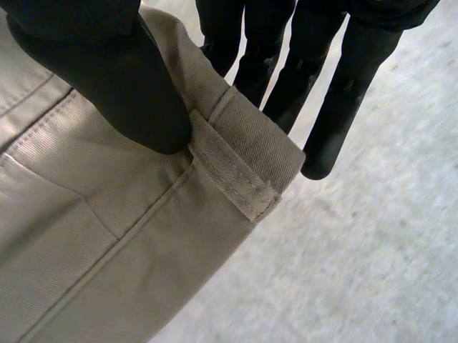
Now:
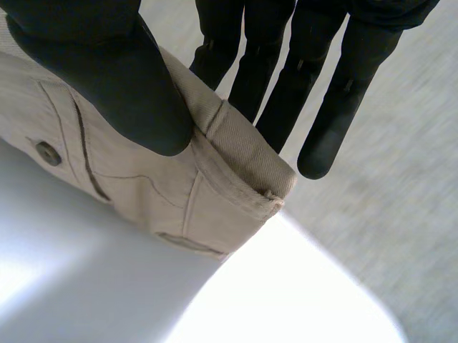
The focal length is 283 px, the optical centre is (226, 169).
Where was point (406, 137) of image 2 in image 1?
[272, 321]
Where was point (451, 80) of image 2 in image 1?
[299, 277]
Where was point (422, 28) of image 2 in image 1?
[276, 236]
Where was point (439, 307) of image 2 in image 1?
out of view
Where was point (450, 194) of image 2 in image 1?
out of view
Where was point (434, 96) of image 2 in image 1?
[289, 288]
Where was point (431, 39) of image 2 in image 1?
[282, 245]
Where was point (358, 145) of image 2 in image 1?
[237, 325]
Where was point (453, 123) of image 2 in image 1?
[304, 311]
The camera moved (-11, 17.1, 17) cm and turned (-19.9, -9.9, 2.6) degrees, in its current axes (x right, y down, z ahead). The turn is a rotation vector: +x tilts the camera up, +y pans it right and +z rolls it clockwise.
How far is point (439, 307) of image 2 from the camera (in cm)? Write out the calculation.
Match in image 1: out of view, so can't triangulate
Estimated depth ≈ 57.3 cm
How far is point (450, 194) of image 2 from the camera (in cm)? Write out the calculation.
Match in image 1: out of view, so can't triangulate
Estimated depth ≈ 53.6 cm
